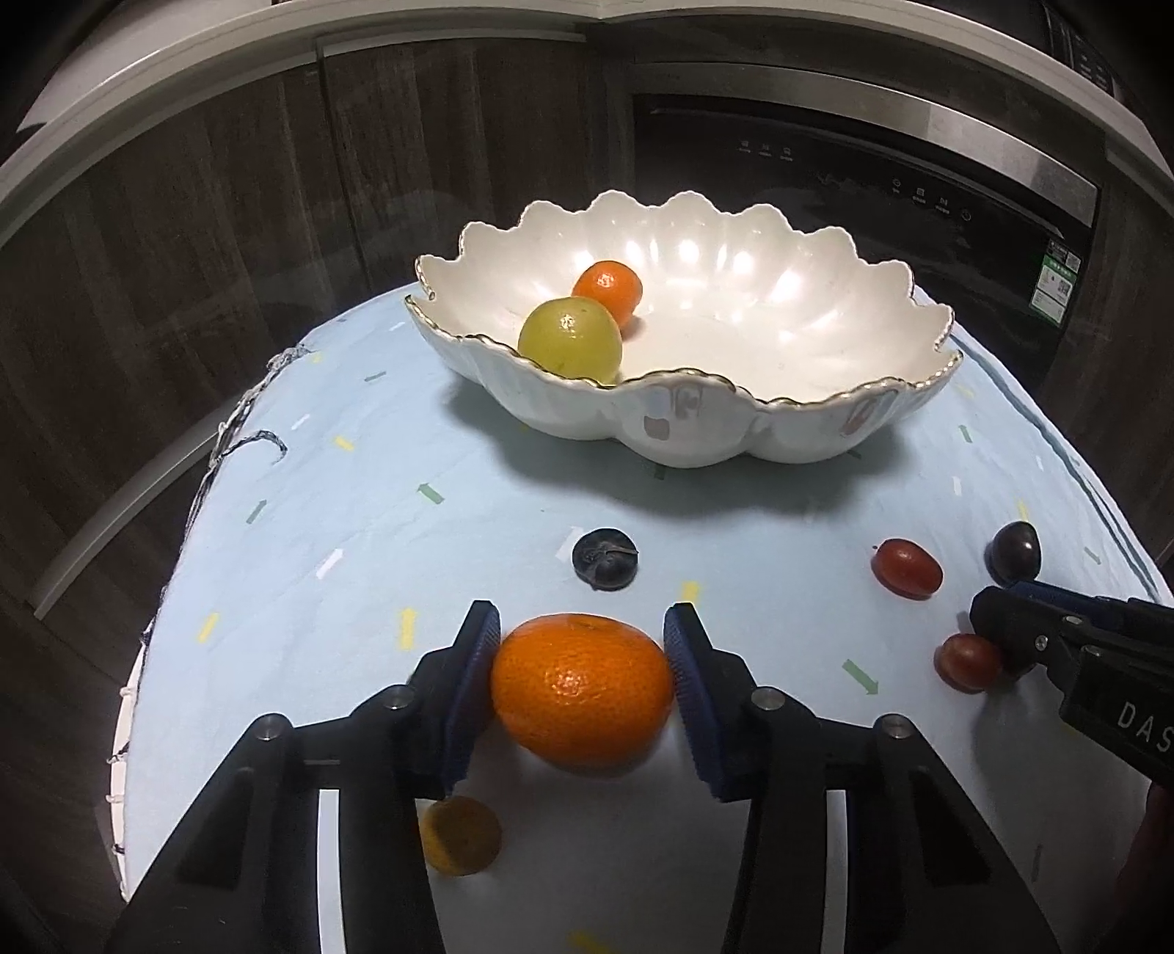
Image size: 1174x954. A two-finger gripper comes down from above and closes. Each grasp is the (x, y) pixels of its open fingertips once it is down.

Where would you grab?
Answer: [[906, 633], [928, 545]]

